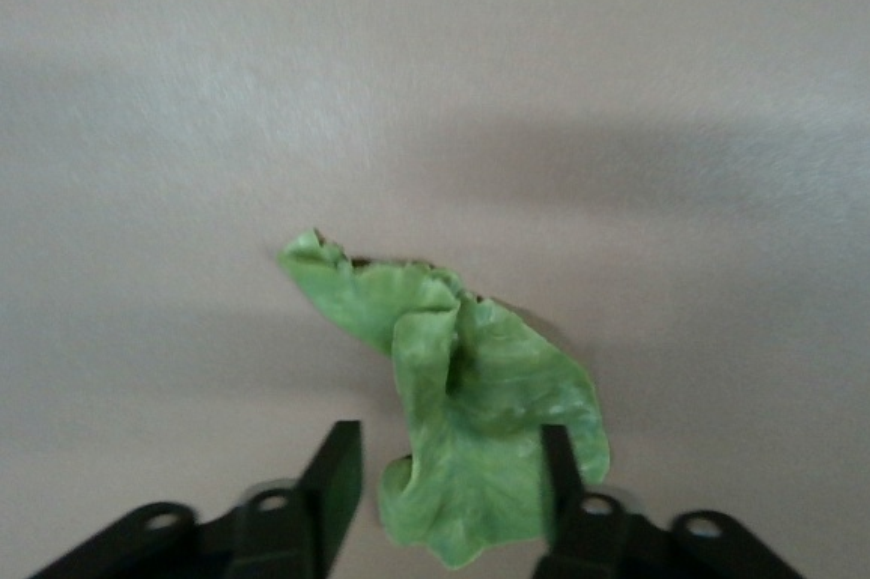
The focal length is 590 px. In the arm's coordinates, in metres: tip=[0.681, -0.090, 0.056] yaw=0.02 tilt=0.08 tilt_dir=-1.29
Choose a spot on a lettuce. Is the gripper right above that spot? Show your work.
Lettuce: at (479, 379)
Going straight down, the gripper lands at: (455, 401)
Offset right in the picture ≈ 0.009 m
Offset up in the picture ≈ 0.009 m
Picture right, in the arm's axes = (cos(yaw), sin(yaw)) = (cos(0.02), sin(0.02)) = (1.000, 0.020)
Picture up, in the arm's axes = (-sin(yaw), cos(yaw)) = (-0.020, 1.000)
Move = offset right × picture right + offset up × picture up = 0.009 × (1.000, 0.020) + 0.009 × (-0.020, 1.000) = (0.009, 0.009) m
Goal = tip + move = (0.681, -0.090) + (0.009, 0.009) = (0.690, -0.081) m
Length of the move = √(0.009² + 0.009²) = 0.013 m
Lined up (within 0.02 m)? 0.013 < 0.02, so yes
